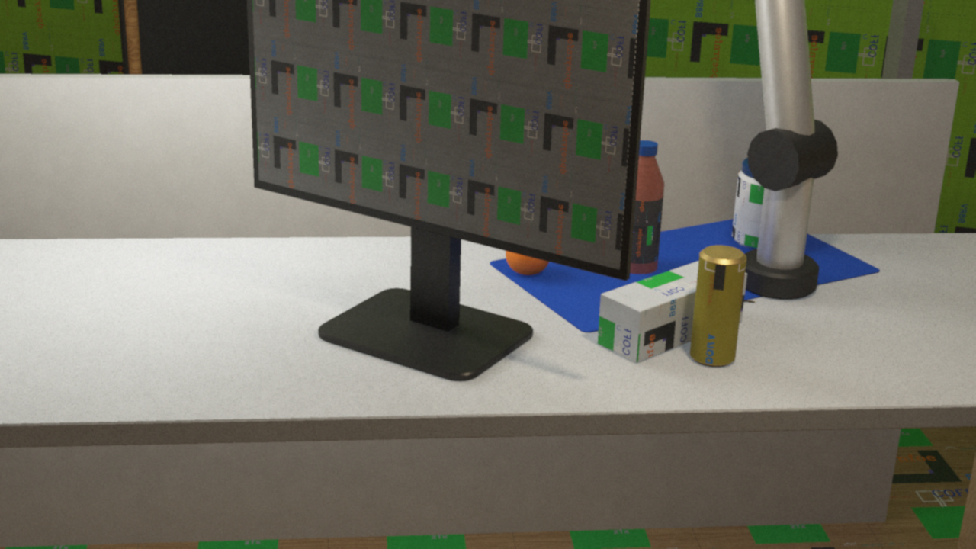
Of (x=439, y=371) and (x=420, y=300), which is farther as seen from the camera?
(x=420, y=300)

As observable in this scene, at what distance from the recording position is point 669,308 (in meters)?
1.570

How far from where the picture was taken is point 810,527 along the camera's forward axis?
2.565 m

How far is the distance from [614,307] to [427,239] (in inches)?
9.16

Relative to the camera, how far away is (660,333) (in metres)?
1.574

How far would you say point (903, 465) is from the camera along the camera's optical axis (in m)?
2.789

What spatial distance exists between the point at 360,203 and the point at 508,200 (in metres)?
0.208

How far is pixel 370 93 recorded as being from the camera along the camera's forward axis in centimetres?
154.0

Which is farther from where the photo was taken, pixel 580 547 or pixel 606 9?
pixel 580 547

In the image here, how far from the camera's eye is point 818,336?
1648 millimetres

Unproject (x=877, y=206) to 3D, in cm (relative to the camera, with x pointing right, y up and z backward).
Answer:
(67.3, 11.8, -233.2)

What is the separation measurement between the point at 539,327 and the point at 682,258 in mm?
313

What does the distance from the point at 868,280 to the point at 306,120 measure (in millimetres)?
784

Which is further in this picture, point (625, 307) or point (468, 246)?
point (468, 246)

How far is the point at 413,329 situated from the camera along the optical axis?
63.35 inches

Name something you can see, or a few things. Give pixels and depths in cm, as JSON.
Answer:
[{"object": "bottle", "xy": [647, 211], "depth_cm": 177.6}, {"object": "box", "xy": [650, 314], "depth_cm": 155.0}]

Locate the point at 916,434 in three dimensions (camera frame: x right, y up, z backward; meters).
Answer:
(0.926, -0.345, -2.914)

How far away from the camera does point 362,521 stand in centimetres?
247.7
